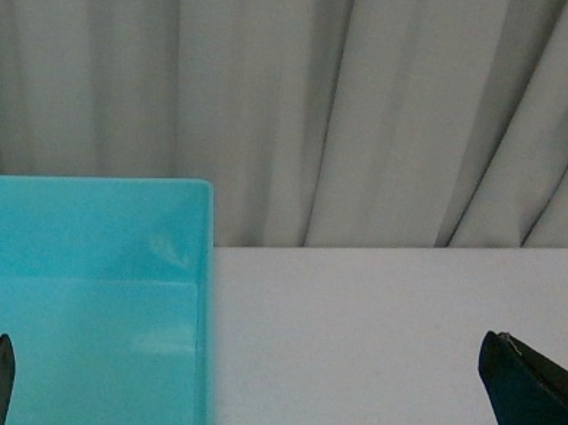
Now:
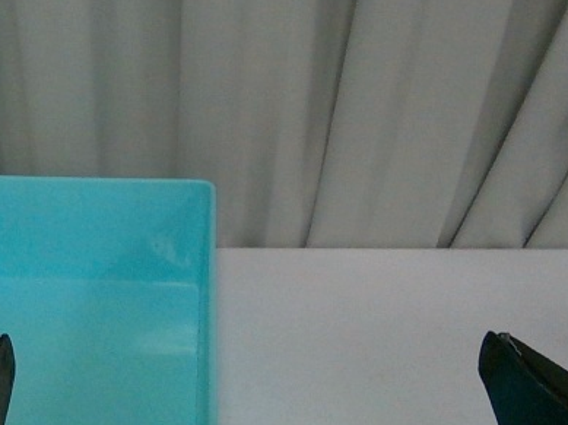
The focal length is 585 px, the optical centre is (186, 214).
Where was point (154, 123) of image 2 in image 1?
[152, 122]
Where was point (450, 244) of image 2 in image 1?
[448, 243]
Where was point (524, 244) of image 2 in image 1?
[522, 243]
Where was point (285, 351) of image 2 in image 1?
[283, 349]
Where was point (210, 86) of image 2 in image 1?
[208, 86]
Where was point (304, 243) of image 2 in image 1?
[302, 242]
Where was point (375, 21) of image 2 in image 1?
[373, 20]
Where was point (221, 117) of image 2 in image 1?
[219, 116]
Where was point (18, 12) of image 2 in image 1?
[16, 12]
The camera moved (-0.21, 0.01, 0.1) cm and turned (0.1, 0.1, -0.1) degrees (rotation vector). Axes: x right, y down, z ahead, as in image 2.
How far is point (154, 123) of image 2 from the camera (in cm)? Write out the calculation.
Same point in image 1: (152, 122)
Lens distortion: small
With the camera's turn undone = (152, 122) rotated by (-0.1, -0.1, 0.1) degrees = (151, 123)
Disparity in x = 151 − 154 = -3 px, too small to triangulate
Estimated depth ≈ 50.5 cm
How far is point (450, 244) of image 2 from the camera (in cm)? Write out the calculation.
Same point in image 1: (448, 243)
Lens distortion: small
With the camera's turn undone = (448, 243) rotated by (-0.1, -0.1, 0.1) degrees = (447, 244)
Disparity in x = 447 − 450 = -3 px, too small to triangulate
Estimated depth ≈ 58.6 cm
